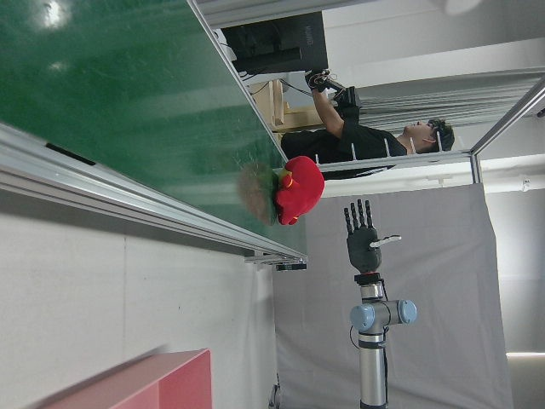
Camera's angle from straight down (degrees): 79
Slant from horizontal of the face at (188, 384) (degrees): 89
